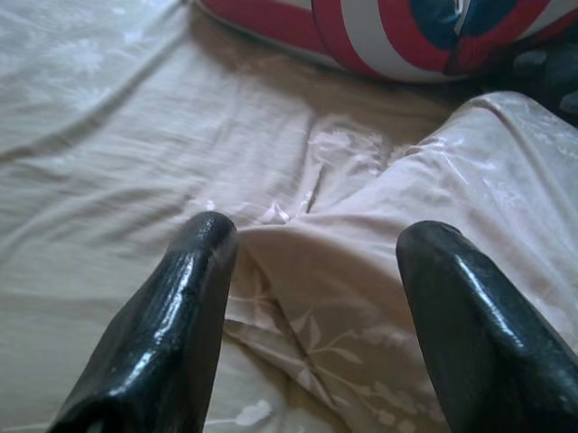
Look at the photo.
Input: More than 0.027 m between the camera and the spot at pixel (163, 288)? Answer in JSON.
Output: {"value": true}
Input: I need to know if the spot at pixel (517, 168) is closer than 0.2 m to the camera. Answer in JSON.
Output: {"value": false}
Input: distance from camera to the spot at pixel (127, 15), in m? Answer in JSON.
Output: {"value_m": 0.644}
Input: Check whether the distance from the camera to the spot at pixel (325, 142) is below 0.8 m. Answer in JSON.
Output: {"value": true}
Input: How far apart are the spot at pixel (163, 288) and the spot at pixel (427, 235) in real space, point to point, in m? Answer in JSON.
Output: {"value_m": 0.065}
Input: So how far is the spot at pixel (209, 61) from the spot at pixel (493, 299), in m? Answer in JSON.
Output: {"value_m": 0.652}
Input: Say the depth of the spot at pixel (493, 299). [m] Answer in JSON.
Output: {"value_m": 0.065}
